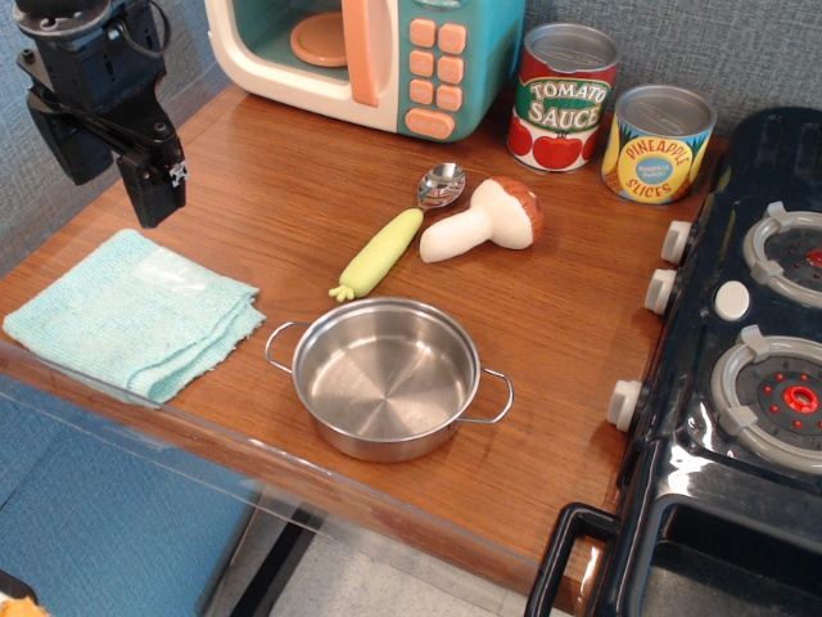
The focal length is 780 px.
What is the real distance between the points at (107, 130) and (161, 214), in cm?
4.9
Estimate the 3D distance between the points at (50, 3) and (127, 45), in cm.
4.0
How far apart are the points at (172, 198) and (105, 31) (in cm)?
9.1
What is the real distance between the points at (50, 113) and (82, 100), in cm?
4.3
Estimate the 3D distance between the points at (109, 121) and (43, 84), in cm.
4.8
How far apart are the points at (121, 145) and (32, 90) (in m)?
0.07
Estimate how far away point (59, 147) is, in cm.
40.2
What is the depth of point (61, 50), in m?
0.34
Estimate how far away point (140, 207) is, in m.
0.39
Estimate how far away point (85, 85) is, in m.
0.35
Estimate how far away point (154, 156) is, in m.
0.37
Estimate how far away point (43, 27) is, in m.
0.32
